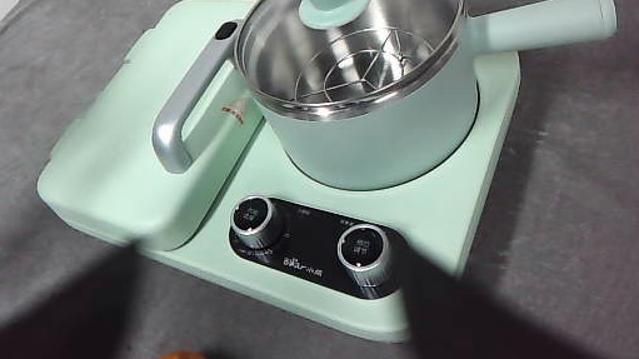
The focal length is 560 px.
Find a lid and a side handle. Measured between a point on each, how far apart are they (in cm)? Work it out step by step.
Lid: pixel (354, 30), depth ≈ 37.0 cm
Side handle: pixel (173, 155), depth ≈ 41.9 cm
Offset in the image plane ≈ 15.3 cm
Depth offset = 41.9 - 37.0 = 4.9 cm
Straight-line distance = √(offset in the image plane² + depth offset²) = √(15.3² + 4.9²) = 16.1 cm
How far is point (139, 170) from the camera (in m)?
0.45
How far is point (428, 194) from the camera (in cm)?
37.4
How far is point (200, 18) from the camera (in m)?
0.56
